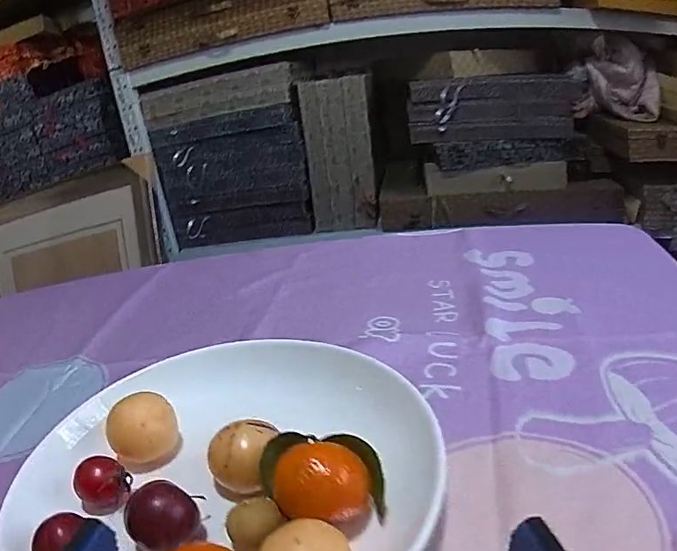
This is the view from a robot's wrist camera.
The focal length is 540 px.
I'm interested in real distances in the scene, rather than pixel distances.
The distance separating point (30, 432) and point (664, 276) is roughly 61 cm.
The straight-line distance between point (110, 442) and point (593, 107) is 136 cm.
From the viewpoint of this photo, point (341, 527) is 25 cm away.
